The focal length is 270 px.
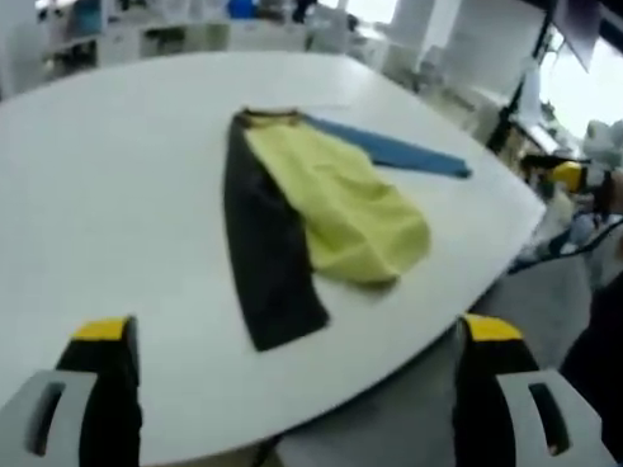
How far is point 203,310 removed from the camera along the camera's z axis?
264mm

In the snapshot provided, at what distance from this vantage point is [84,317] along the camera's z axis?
0.688 feet

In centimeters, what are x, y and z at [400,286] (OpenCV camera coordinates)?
(11.8, 7.1, 34.1)

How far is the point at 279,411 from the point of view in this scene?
0.707ft

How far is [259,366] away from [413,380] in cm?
17.0

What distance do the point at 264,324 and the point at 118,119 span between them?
0.541 m

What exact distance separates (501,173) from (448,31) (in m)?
4.304

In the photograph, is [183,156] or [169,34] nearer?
[183,156]

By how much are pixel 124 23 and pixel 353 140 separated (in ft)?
8.480

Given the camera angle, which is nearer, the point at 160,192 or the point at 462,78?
the point at 160,192

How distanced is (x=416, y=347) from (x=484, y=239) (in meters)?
0.284

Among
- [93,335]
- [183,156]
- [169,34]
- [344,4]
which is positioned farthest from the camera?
[344,4]

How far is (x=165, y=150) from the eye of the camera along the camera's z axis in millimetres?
414

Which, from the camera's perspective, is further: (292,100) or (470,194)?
(292,100)

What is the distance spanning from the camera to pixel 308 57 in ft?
3.318

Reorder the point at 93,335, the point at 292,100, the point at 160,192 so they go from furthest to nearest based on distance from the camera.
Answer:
the point at 292,100 → the point at 160,192 → the point at 93,335

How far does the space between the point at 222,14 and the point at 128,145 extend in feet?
7.371

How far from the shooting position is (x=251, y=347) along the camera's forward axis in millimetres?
252

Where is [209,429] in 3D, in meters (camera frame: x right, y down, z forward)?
(-0.088, 0.184, 0.187)

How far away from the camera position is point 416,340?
0.959 ft

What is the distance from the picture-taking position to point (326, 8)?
6.433ft

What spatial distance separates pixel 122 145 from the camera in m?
0.399

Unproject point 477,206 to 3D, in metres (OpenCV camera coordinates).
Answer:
(0.365, -0.051, 0.510)
